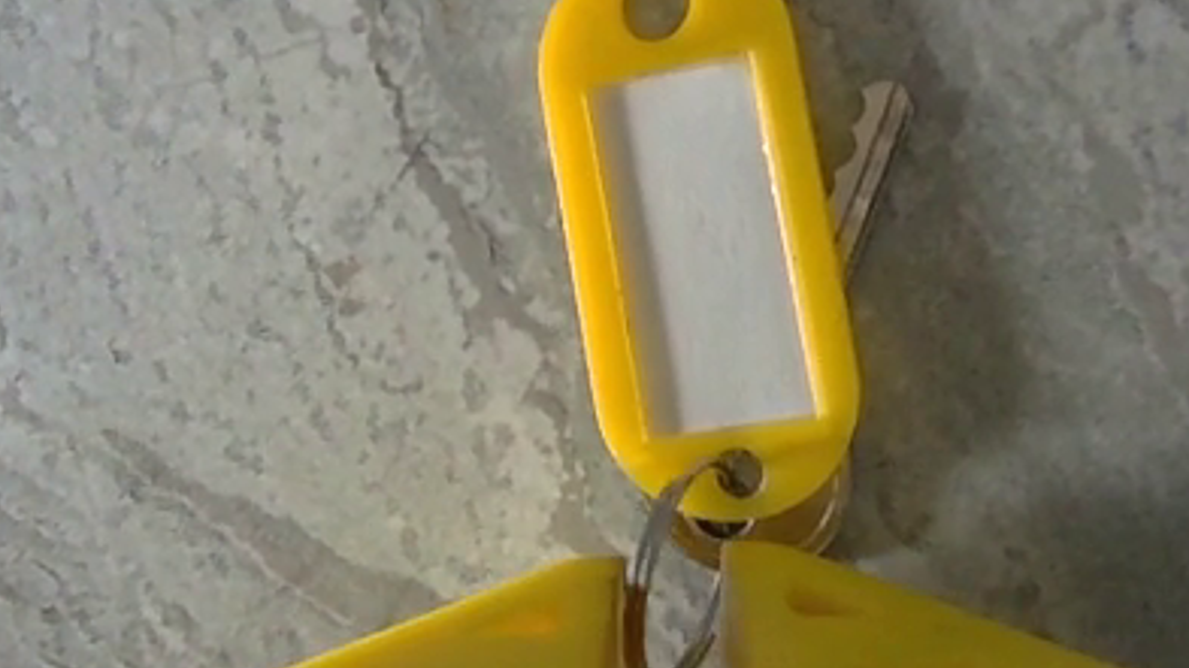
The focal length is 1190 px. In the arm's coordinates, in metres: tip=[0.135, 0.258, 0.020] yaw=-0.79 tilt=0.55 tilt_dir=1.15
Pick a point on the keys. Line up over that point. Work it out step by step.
Keys: at (691, 207)
Going straight down, the gripper lands at: (692, 586)
Offset right in the picture: about 0.001 m
Offset up in the picture: about 0.032 m
Picture right, in the arm's axes = (cos(yaw), sin(yaw)) = (cos(-0.79), sin(-0.79)) = (0.704, -0.710)
Picture up, in the arm's axes = (-sin(yaw), cos(yaw)) = (0.710, 0.704)
Move = offset right * picture right + offset up * picture up = 0.001 * (0.704, -0.710) + 0.032 * (0.710, 0.704) = (0.023, 0.022) m
Goal = tip + move = (0.135, 0.258) + (0.023, 0.022) = (0.158, 0.280) m
Length of the move = sqrt(0.023^2 + 0.022^2) = 0.032 m
Lined up already (within 0.02 m)? 0.032 >= 0.02, so no
